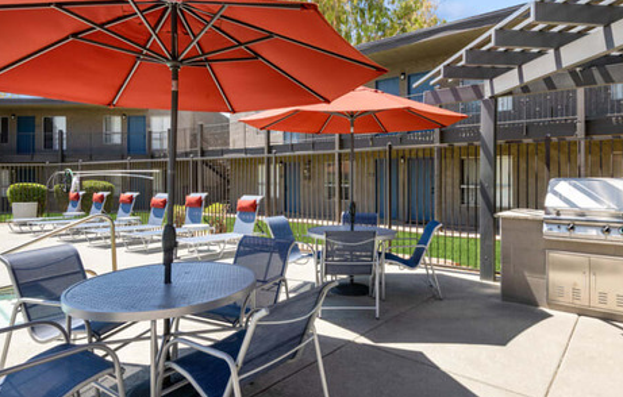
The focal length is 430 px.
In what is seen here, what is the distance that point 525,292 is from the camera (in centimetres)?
474

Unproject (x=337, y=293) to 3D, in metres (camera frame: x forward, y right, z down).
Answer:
(5.46, 0.34, 1.20)

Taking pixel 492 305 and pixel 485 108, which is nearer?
pixel 492 305

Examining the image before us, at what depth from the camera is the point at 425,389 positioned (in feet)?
9.73

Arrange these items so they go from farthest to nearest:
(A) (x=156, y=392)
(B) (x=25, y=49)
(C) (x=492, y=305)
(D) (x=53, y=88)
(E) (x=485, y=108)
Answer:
(E) (x=485, y=108), (C) (x=492, y=305), (D) (x=53, y=88), (B) (x=25, y=49), (A) (x=156, y=392)

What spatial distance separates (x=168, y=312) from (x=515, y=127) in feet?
31.7

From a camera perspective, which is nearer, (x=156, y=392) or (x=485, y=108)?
(x=156, y=392)

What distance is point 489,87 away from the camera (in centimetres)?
575

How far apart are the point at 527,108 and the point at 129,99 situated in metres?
9.77

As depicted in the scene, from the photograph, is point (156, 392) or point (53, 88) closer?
point (156, 392)

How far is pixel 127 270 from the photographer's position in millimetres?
3234

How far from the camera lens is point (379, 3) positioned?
19933 millimetres

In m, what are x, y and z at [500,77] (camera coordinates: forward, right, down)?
(5.50, 2.51, -1.60)

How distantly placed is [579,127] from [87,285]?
31.2 ft

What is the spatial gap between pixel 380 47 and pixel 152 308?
479 inches

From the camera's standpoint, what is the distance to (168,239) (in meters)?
2.81

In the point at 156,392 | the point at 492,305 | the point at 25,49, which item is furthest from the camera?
the point at 492,305

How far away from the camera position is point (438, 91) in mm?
6212

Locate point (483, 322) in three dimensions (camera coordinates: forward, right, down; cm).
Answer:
(424, 173, 124)

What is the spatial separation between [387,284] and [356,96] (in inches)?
99.5

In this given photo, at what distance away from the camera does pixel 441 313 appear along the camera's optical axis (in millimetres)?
4521

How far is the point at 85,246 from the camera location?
10027mm

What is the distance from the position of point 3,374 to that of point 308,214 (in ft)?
45.5
